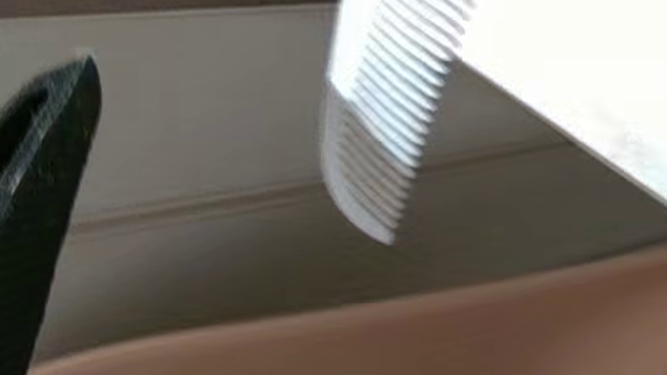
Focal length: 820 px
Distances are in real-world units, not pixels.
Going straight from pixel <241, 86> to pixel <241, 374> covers 13.9 cm.
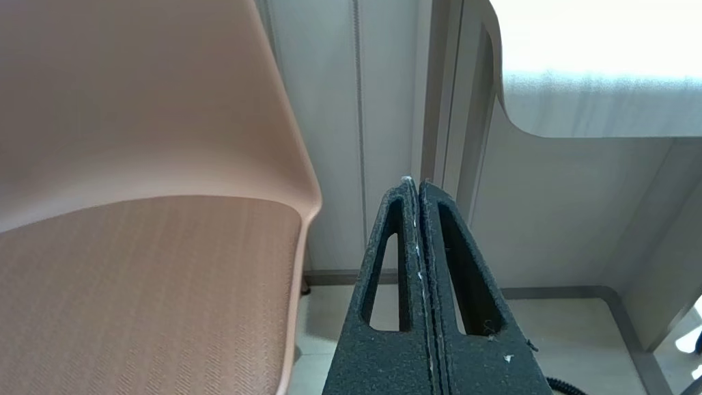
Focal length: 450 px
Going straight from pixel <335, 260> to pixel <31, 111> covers 63.3 cm.
